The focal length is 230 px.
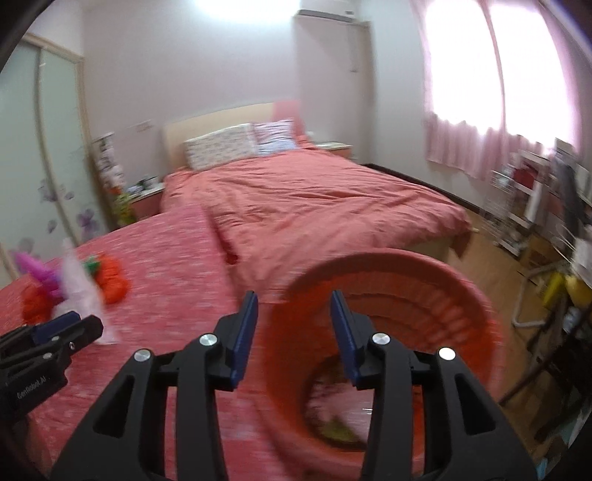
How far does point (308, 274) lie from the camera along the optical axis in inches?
11.16

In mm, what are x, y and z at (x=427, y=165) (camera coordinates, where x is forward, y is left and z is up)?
(2171, -1514, 879)

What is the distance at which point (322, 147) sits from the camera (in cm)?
230.3

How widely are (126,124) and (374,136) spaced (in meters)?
3.066

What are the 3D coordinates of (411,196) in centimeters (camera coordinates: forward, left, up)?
(98.5, -56.4, 22.3)

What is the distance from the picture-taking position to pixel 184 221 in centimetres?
42.2

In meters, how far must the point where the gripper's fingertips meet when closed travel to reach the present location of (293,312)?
0.152

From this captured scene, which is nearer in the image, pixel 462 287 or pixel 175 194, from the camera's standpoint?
pixel 462 287

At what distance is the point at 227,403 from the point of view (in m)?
0.138

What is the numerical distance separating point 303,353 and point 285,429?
0.569 ft

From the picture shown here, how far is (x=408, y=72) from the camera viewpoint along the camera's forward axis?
1.823 metres

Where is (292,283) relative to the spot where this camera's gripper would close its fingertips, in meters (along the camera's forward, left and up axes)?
(0.139, 0.004, -0.013)

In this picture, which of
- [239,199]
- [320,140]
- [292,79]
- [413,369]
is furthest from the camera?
[320,140]

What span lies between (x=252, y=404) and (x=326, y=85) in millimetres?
2988

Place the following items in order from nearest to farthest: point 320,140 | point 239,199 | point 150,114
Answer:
1. point 239,199
2. point 150,114
3. point 320,140

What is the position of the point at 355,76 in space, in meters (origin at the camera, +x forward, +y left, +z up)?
(2.332, -0.793, 2.187)

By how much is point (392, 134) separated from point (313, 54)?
1402 mm

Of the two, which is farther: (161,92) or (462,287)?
(161,92)

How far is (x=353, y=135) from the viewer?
9.011 ft

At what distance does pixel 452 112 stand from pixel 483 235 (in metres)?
1.245

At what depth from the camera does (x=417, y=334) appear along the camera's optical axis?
0.296m

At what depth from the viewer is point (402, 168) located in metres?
2.545

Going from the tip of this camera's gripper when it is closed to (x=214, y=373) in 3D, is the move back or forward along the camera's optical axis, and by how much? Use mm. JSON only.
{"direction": "back", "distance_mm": 64}

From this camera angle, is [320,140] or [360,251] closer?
[360,251]

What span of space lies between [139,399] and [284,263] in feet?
2.075

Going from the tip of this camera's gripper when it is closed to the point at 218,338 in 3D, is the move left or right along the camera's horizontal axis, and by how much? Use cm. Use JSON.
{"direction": "left", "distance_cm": 3.0}

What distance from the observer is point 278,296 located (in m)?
0.250
